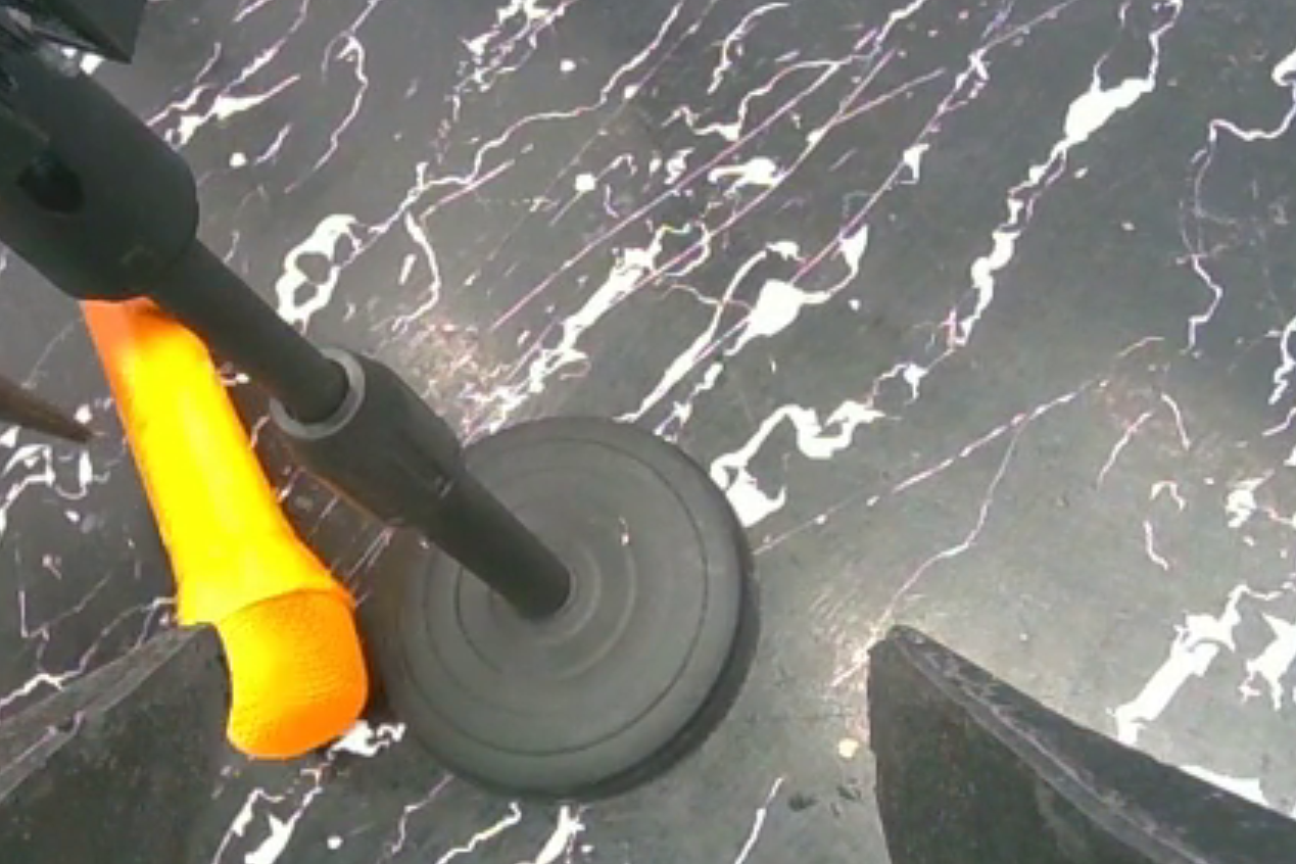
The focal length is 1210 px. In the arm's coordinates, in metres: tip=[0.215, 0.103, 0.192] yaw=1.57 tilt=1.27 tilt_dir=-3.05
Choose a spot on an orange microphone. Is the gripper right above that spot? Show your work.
Orange microphone: at (255, 583)
Where the gripper would land: (745, 830)
Error right in the picture ≈ -0.123 m
Error up in the picture ≈ 0.064 m
Picture right, in the arm's axes = (cos(yaw), sin(yaw)) = (cos(1.57), sin(1.57)) = (0.001, 1.000)
Picture up, in the arm's axes = (-sin(yaw), cos(yaw)) = (-1.000, 0.001)
Move = error right × picture right + error up × picture up = -0.123 × (0.001, 1.000) + 0.064 × (-1.000, 0.001) = (-0.064, -0.123) m
Goal = tip + move = (0.215, 0.103) + (-0.064, -0.123) = (0.151, -0.020) m
Length of the move = √((-0.064)² + (-0.123)²) = 0.139 m
Lined up (within 0.02 m)? 0.139 ≥ 0.02, so no
